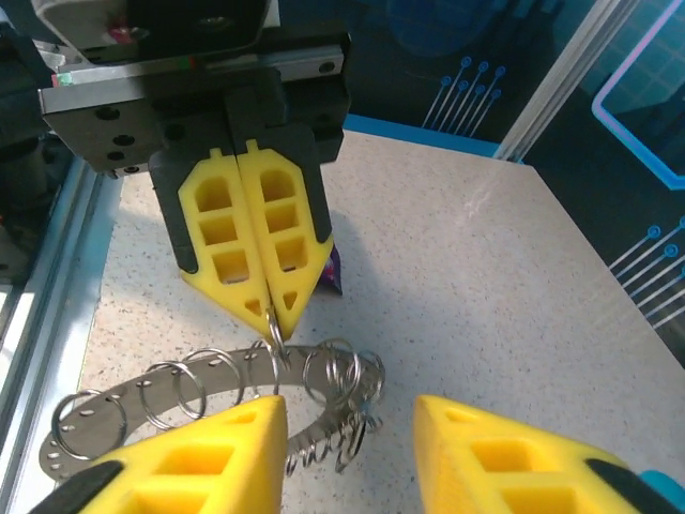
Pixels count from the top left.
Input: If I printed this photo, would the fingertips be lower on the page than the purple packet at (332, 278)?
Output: yes
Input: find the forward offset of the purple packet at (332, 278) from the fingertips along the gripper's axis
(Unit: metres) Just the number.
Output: 0.314
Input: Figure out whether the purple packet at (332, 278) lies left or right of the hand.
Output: left
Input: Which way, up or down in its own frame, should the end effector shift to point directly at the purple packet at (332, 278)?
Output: down
